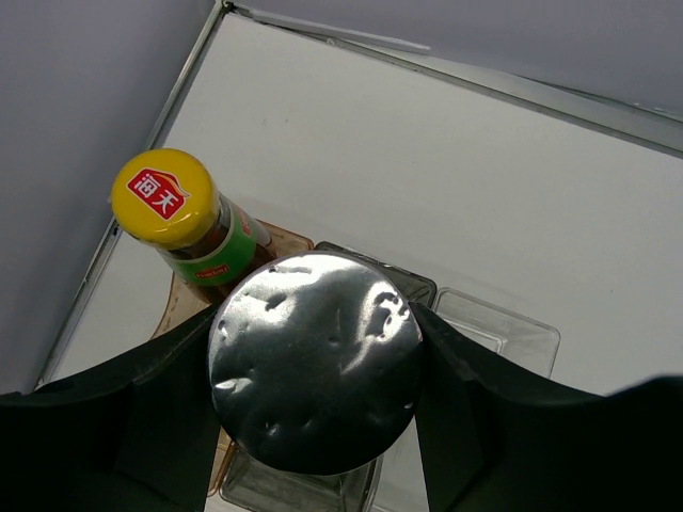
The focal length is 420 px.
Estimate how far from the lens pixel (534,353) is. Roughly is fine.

12 inches

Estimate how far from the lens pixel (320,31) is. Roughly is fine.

15 inches

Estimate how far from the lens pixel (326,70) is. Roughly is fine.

14 inches

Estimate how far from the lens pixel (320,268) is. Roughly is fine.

4 inches

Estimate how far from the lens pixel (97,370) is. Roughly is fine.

3 inches

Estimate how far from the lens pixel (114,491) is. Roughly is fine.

3 inches

